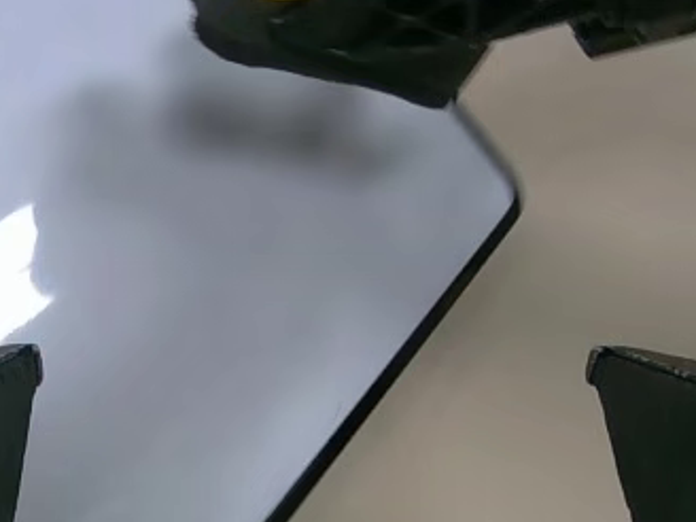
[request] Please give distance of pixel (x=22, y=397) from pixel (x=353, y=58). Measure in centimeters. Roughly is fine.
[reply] I'd say 9 centimeters.
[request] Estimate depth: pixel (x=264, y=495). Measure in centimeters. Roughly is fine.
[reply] It's roughly 18 centimeters from the lens.
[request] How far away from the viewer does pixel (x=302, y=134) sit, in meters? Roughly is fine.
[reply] Pixel (x=302, y=134) sits about 0.23 meters away.
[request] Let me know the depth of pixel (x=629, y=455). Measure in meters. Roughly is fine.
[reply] It's 0.10 meters away.
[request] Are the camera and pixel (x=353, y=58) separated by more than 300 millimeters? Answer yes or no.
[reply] No
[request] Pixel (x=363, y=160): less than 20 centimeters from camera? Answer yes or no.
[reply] No
